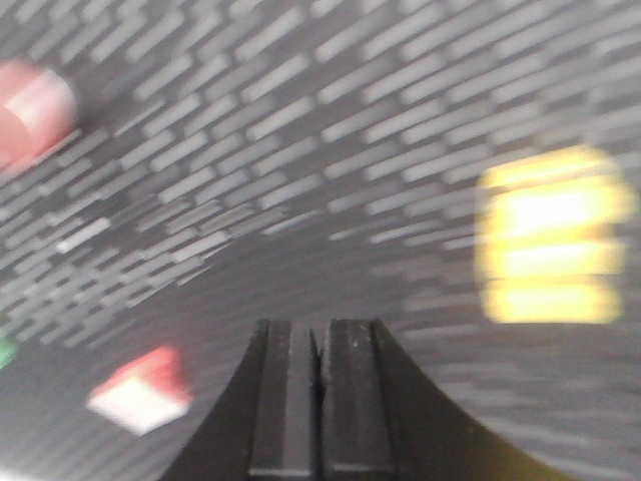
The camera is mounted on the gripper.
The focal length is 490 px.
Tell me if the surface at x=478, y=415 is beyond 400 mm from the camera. No.
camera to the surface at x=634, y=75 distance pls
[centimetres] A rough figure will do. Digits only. 17
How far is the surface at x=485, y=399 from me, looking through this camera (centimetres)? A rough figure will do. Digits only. 24
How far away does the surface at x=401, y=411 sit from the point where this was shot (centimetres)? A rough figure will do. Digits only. 8
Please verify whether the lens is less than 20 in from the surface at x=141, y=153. Yes.
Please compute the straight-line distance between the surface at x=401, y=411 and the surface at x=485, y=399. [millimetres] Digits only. 181
